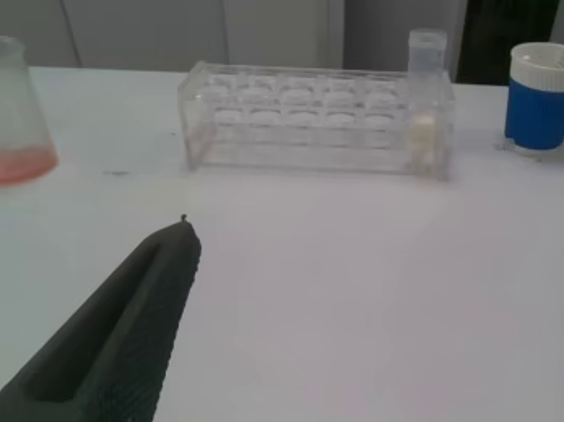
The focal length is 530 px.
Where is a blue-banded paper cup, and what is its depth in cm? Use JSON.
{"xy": [551, 73], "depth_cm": 46.6}
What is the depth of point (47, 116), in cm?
56.2
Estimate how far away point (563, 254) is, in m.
0.403
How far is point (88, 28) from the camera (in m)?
1.332
